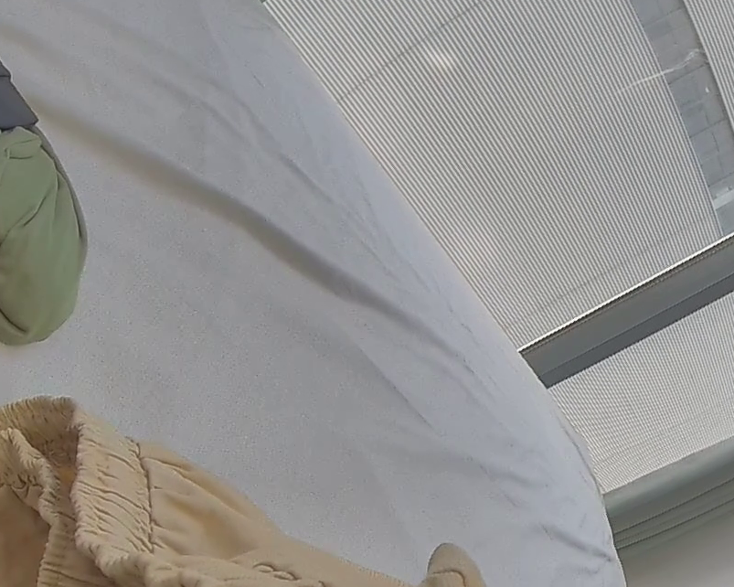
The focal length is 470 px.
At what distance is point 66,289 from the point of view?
0.884 ft

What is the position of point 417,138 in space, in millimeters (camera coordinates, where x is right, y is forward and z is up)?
(123, 1245, 412)

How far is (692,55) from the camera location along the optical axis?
3.366ft

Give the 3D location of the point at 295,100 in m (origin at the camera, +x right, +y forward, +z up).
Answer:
(-0.135, 0.852, 0.348)

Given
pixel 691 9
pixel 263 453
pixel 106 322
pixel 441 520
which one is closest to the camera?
pixel 106 322

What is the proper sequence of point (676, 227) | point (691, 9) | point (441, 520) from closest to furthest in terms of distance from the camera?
point (441, 520)
point (691, 9)
point (676, 227)

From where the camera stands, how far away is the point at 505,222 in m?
1.326

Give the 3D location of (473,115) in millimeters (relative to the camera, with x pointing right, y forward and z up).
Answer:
(264, 1201, 471)

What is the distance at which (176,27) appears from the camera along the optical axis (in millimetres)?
599

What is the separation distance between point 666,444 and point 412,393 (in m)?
1.472

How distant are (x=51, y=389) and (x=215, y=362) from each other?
0.440 feet

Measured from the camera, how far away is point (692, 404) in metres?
1.418

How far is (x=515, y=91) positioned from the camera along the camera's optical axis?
1156mm

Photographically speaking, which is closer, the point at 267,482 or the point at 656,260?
the point at 267,482

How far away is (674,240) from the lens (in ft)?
4.192

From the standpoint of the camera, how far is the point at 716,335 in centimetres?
128.9

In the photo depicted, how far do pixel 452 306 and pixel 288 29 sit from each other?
30.56 inches

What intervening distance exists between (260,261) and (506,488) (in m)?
0.515

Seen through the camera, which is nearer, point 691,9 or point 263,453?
point 263,453

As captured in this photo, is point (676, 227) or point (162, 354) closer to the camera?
point (162, 354)

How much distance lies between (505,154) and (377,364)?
0.884 metres

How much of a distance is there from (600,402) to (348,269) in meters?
1.216

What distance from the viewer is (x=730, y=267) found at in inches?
46.03
